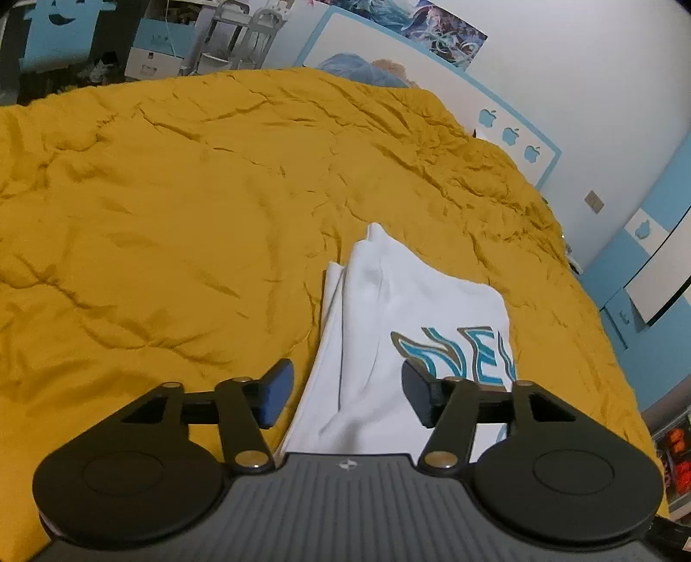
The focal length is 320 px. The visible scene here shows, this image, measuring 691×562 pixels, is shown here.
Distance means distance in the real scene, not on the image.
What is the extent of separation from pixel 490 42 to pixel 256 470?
2.049 meters

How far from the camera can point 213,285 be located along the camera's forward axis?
0.837 ft

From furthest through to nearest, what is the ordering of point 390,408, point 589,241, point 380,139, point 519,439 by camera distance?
point 589,241 > point 380,139 > point 390,408 > point 519,439

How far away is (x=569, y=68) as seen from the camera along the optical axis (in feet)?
4.081

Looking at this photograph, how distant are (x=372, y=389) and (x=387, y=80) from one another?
1.387 metres

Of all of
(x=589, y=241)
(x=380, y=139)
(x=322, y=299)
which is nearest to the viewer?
(x=322, y=299)

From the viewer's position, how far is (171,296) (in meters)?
0.224

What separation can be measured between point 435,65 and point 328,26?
636mm

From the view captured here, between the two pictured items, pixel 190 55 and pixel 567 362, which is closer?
pixel 567 362

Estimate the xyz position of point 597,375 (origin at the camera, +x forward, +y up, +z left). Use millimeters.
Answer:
(525, -190, -536)

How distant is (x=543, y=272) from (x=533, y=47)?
1472 mm

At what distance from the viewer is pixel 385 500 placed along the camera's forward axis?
0.049 metres

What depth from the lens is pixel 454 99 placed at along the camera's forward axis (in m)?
1.512

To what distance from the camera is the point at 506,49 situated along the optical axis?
1299 mm

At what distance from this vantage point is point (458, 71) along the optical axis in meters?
1.436

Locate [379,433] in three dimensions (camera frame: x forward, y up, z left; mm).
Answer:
(228, -112, -23)

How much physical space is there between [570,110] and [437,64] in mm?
874

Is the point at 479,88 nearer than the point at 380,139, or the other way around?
the point at 380,139

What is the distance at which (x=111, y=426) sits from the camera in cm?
5.9

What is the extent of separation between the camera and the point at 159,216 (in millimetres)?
273

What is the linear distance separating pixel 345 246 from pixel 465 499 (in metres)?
0.366

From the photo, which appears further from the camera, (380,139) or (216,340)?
(380,139)

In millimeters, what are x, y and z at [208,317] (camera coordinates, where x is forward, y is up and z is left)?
(230, -23, 107)
